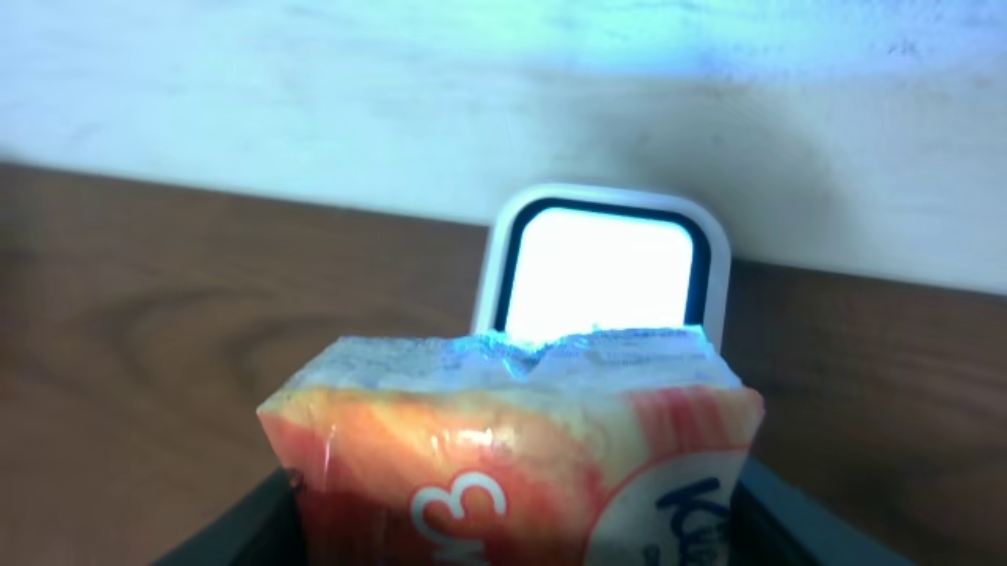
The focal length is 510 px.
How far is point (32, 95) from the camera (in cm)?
28.7
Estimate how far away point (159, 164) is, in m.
0.32
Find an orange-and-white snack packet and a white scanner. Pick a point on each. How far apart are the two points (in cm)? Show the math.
Orange-and-white snack packet: pixel (520, 458), depth ≈ 6.3 cm
White scanner: pixel (606, 274), depth ≈ 18.5 cm
Gap across the image ≈ 4.4 cm
Depth gap = 18.5 - 6.3 = 12.2 cm
Total distance = √(gap across the image² + depth gap²) = √(4.4² + 12.2²) = 13.0 cm
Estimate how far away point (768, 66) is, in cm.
16.5
